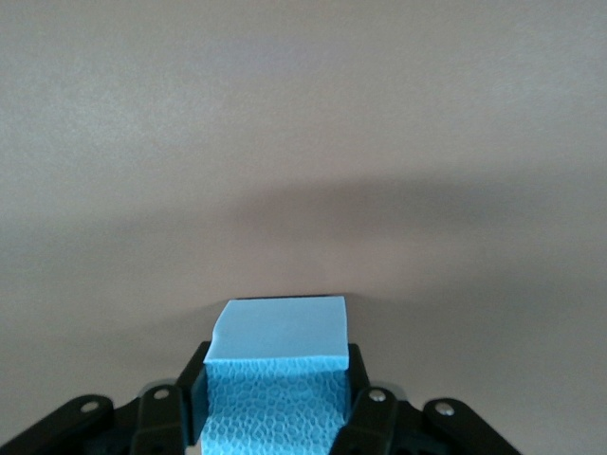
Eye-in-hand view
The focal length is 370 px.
**Ranking the spot at pixel (395, 45) and the sky-blue block located at (278, 370) by distance from the camera, which comes out farther?**
The spot at pixel (395, 45).

**Ranking the spot at pixel (350, 409) and the spot at pixel (389, 111) by distance from the camera, which comes out farther?**
The spot at pixel (389, 111).

**Ranking the spot at pixel (277, 212) and the spot at pixel (583, 431) by distance from the camera, which comes out farther?**
The spot at pixel (583, 431).

**What is the true 3D distance from the sky-blue block located at (278, 370) to the spot at pixel (27, 220) (m)?**
Around 0.15 metres.

**Would the spot at pixel (162, 178) be more than 0.09 metres from the camera in this shot? Answer yes or no.**
Yes.

**So how far is the spot at pixel (583, 431) from the spot at pixel (162, 178) (m)?**
Around 0.28 metres.

